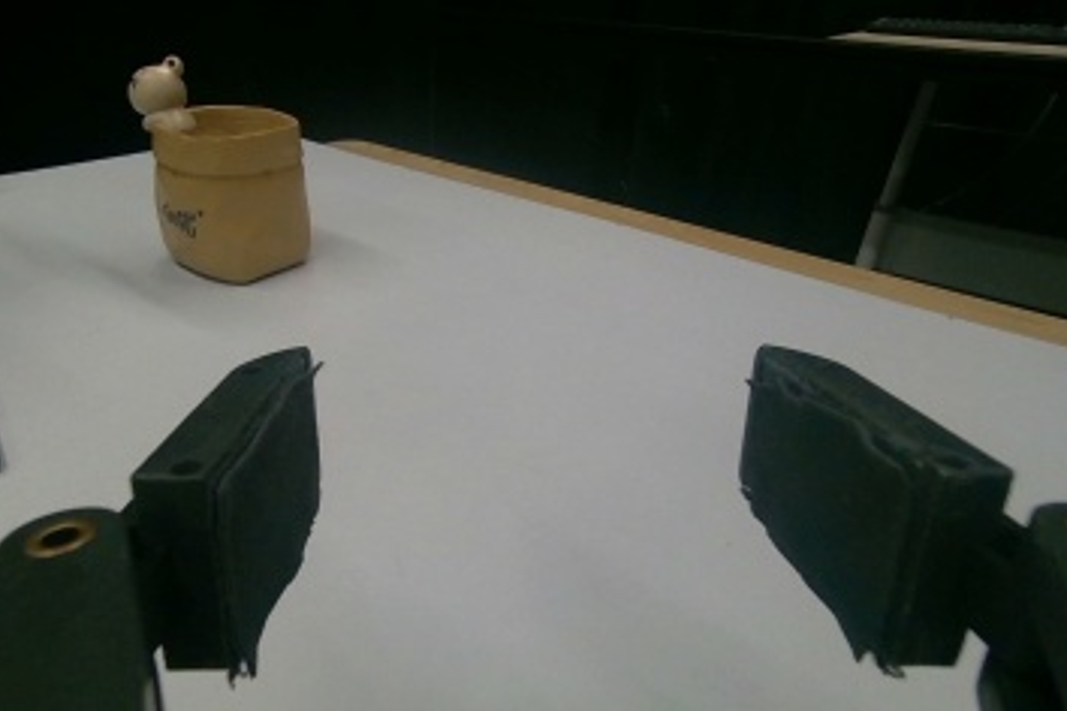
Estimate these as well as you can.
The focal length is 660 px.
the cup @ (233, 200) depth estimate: 325 millimetres
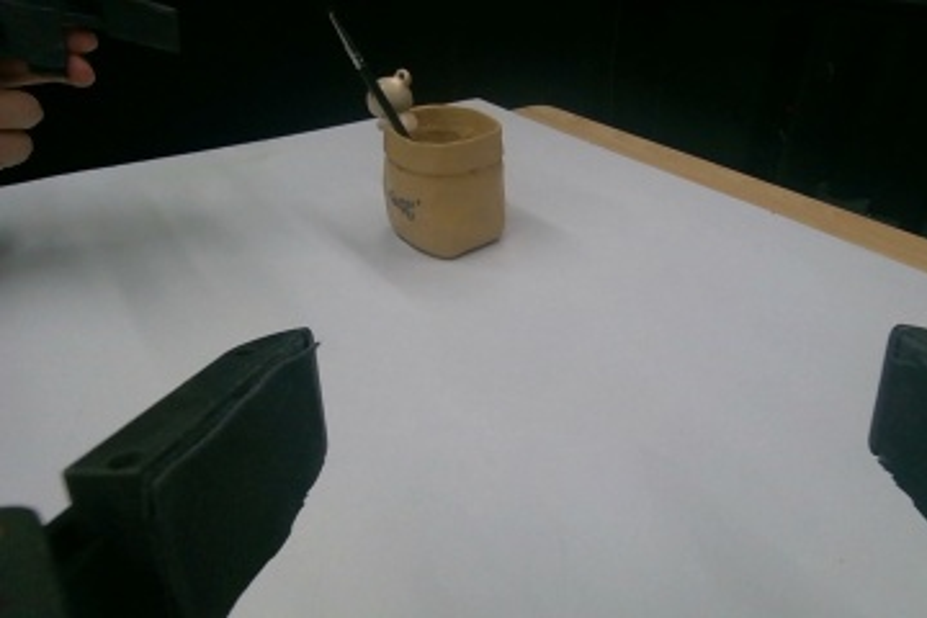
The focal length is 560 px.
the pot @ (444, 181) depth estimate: 335 millimetres
